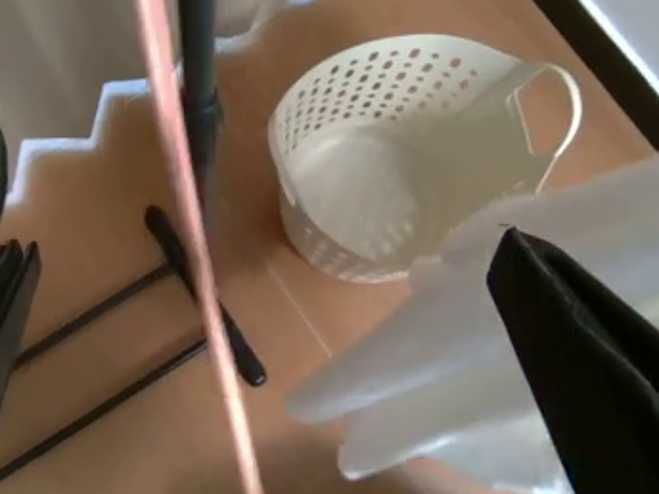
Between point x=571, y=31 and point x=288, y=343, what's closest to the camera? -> Point x=288, y=343.
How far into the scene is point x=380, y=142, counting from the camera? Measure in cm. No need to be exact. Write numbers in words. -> One hundred thirty-two centimetres.
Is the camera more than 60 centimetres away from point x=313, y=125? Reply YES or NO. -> YES.
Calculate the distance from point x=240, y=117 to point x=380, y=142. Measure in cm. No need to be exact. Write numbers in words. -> Twenty-nine centimetres.
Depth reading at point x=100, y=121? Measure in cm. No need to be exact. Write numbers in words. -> One hundred twenty-five centimetres.
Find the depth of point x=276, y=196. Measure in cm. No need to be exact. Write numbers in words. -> One hundred twenty-eight centimetres.
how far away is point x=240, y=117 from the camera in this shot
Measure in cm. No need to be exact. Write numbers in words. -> One hundred thirty-two centimetres.
